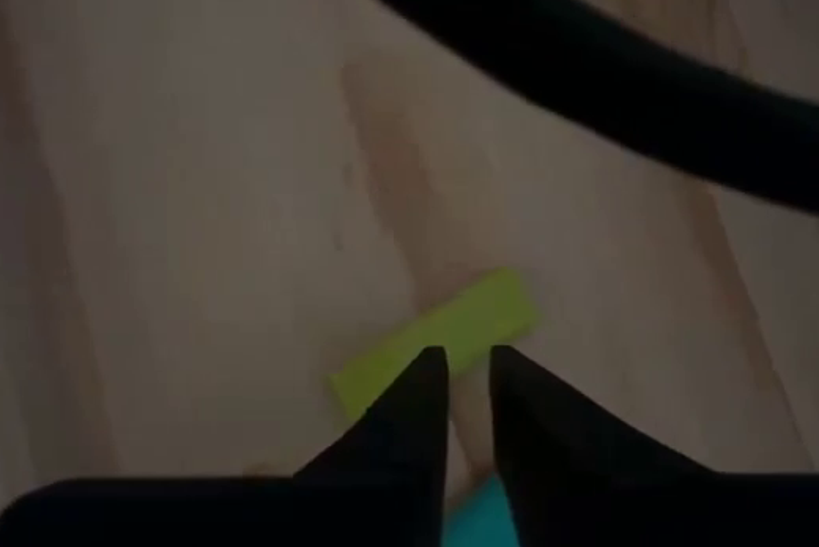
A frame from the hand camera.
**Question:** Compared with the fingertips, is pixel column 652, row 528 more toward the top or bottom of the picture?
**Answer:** Pixel column 652, row 528 is nearer the bottom of the picture than the fingertips.

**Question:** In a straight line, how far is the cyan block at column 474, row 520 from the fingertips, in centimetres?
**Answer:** Distance is 9.5cm.

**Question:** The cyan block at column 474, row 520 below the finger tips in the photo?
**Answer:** Yes.

